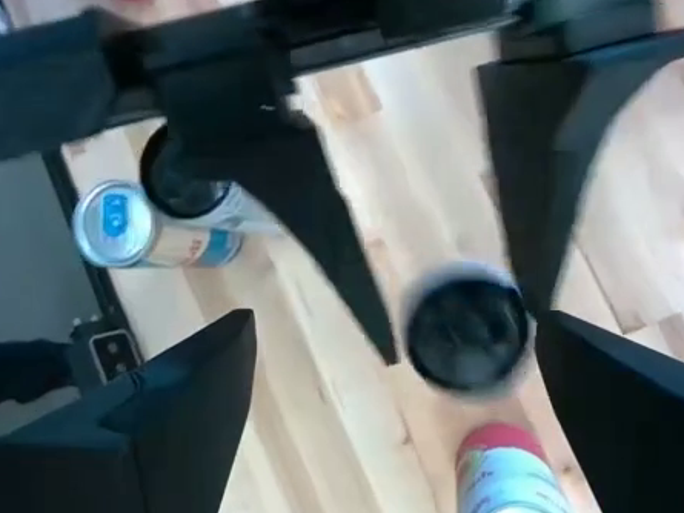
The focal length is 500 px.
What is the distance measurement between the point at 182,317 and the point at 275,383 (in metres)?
0.099

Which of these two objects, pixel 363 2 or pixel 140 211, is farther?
pixel 140 211

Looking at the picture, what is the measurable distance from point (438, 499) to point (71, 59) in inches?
15.35

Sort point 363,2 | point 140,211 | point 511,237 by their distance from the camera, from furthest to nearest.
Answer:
point 140,211, point 511,237, point 363,2

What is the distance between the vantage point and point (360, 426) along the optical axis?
40.0 centimetres

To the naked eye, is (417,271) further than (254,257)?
No

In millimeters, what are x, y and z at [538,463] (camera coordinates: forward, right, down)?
(309, 123, 130)

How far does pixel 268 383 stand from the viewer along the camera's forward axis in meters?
0.417

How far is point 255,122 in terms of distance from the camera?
10.5 centimetres

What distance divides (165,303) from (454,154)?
0.893 feet

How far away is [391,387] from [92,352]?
233mm

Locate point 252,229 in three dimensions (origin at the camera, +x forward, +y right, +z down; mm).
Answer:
(336, -59, -18)

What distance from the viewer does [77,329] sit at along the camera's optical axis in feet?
1.345

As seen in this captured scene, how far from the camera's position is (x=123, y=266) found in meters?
0.303

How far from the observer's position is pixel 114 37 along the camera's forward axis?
0.097 m

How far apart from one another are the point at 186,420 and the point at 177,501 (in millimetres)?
11

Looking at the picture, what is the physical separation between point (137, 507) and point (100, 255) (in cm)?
26.6

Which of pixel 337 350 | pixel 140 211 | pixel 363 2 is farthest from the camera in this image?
pixel 337 350

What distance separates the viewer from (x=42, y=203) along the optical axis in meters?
0.466

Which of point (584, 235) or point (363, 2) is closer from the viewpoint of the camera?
point (363, 2)

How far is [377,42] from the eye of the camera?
119 millimetres

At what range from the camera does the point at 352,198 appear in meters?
0.406

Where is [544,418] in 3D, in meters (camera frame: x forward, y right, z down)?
(0.371, 0.153, 0.122)
